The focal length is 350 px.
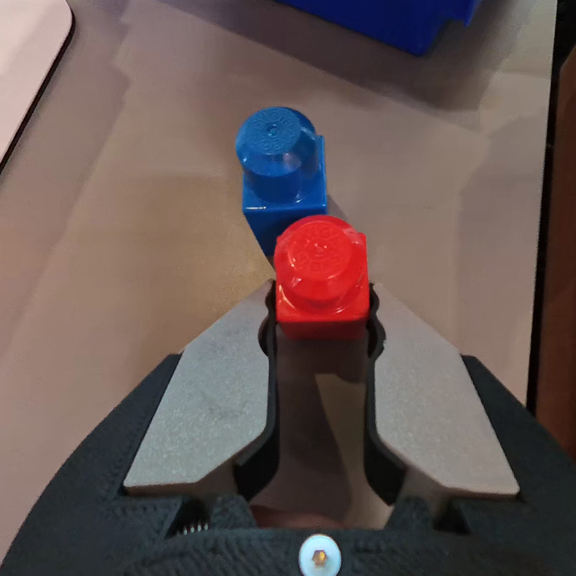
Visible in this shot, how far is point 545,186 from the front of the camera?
16.9 centimetres

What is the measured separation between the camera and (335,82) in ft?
0.64

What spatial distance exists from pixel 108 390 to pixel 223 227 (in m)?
0.09

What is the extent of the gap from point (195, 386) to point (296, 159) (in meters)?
0.07

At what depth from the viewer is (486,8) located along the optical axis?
198 mm

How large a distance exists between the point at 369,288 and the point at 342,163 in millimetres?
82

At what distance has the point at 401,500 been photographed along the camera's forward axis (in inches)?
2.18

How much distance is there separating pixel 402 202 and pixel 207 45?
0.478ft

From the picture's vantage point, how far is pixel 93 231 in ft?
0.60

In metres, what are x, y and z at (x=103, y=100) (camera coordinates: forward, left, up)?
(0.211, 0.098, 0.100)

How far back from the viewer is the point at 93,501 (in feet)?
0.20

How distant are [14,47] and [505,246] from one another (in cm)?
28.7

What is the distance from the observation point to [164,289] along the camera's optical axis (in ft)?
0.55

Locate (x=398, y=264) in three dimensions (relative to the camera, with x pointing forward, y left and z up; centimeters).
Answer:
(15.6, -5.1, 1.0)

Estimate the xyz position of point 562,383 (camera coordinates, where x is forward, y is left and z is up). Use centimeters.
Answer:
(13.1, -11.5, -4.0)

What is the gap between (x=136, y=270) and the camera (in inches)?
6.83

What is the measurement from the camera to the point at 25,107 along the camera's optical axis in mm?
211

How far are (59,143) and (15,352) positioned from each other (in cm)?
11.0
